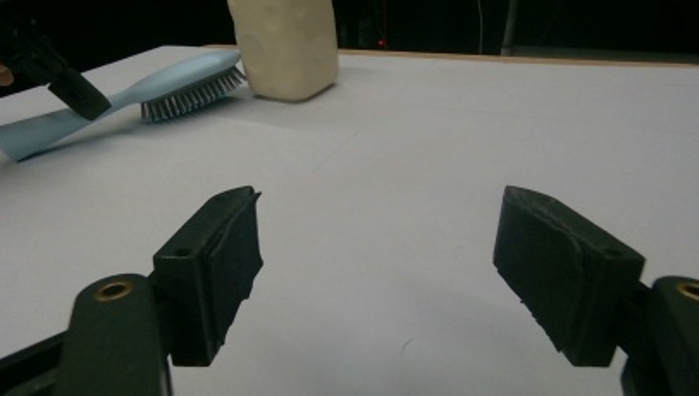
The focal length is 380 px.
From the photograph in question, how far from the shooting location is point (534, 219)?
3.35 inches

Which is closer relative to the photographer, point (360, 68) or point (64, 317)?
point (64, 317)

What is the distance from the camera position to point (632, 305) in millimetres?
67

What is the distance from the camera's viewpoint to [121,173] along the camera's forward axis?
0.936 ft

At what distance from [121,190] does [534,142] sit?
29.7 cm

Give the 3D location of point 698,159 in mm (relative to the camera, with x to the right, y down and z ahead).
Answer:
(216, -24, 232)

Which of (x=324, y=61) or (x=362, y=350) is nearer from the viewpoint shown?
(x=362, y=350)

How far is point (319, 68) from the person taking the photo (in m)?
0.371

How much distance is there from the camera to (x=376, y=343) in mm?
147

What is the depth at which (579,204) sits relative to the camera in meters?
0.206

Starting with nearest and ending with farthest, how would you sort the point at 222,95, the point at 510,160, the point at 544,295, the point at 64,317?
the point at 544,295
the point at 64,317
the point at 510,160
the point at 222,95

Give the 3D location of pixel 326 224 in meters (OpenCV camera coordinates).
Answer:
(-0.013, 0.015, 0.211)

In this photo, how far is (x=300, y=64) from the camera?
35.1 centimetres

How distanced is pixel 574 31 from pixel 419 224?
168.4cm

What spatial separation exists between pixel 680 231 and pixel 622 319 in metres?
0.157

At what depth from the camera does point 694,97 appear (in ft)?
1.006

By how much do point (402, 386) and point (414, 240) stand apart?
0.079 m

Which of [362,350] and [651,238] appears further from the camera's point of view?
[651,238]

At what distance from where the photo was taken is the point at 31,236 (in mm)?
226

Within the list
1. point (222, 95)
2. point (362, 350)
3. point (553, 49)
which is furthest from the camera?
point (553, 49)

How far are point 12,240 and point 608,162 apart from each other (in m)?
0.372

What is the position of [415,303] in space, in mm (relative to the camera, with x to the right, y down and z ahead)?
(28, 46, 161)

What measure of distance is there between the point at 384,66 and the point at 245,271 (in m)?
0.417
